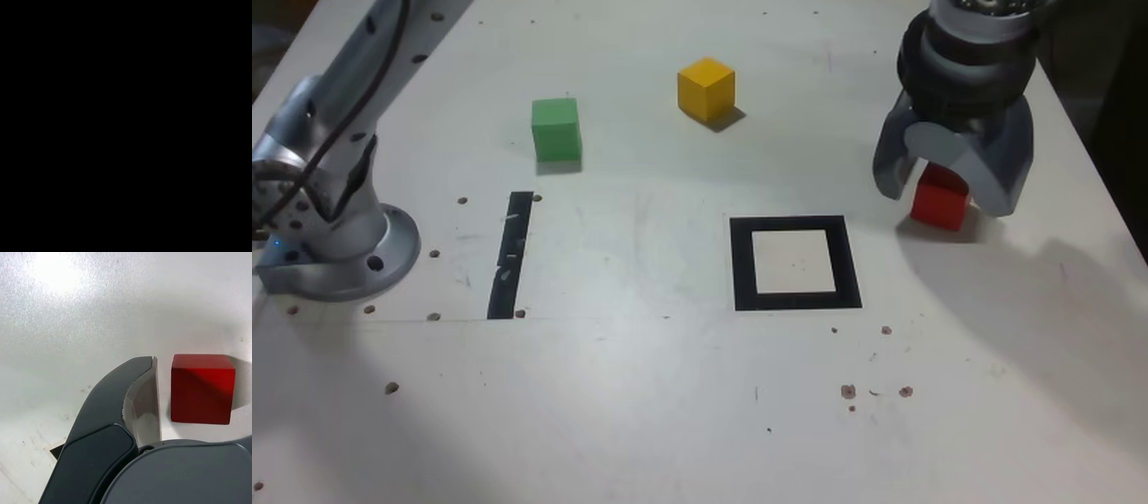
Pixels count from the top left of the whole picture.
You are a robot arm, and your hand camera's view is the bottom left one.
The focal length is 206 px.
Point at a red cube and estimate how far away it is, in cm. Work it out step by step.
Position in the image: (203, 389)
Edges: (171, 388), (233, 390)
Apparent size = √((233 - 171)² + (390 - 388)²) = 62 px
Real size ≈ 3.9 cm
Distance from the camera = focal length × real size / apparent size = 206 × 3.9 / 62 = 13.0 cm
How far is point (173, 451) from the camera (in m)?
0.06
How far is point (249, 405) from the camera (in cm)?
17.3
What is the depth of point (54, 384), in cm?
19.4
